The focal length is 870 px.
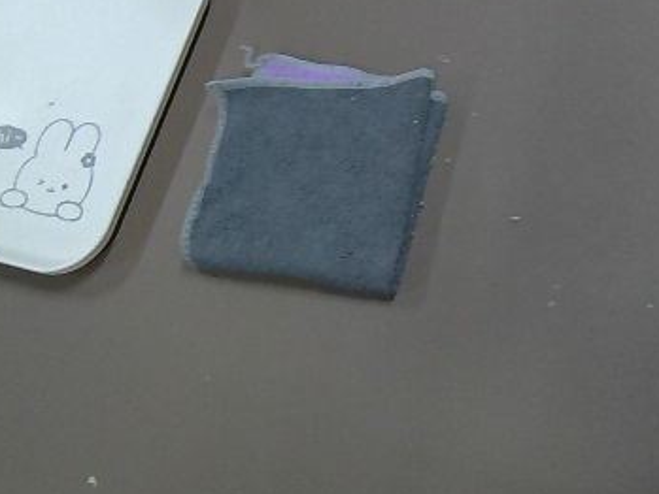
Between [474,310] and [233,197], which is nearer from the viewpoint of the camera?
[474,310]

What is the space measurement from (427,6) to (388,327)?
0.192 m

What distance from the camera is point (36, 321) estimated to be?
0.505m

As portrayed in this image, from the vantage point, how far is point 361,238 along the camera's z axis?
449mm

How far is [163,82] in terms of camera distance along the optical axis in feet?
1.745

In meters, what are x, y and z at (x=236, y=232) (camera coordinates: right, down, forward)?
(-0.049, -0.007, 0.470)

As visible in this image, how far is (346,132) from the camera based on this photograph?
18.84 inches

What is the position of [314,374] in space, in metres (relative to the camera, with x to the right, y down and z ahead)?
(-0.008, 0.065, 0.440)

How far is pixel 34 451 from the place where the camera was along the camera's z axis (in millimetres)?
473

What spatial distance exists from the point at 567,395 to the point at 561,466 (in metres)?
0.034

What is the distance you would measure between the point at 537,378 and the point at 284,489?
13.4cm

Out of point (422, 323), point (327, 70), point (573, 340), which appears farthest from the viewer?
point (327, 70)

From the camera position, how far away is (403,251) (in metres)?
0.443

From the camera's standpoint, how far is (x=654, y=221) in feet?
1.364

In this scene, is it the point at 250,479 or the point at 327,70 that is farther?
the point at 327,70

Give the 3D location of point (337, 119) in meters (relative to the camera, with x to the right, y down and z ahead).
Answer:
(0.005, -0.069, 0.484)

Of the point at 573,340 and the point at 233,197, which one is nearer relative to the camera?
the point at 573,340

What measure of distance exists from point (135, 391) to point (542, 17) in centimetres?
29.9

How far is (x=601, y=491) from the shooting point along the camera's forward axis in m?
0.375

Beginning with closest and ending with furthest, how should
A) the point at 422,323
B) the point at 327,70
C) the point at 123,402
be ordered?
the point at 422,323, the point at 123,402, the point at 327,70

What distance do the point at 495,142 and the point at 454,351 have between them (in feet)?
0.380

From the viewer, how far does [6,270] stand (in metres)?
0.525

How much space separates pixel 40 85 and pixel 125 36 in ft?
0.205
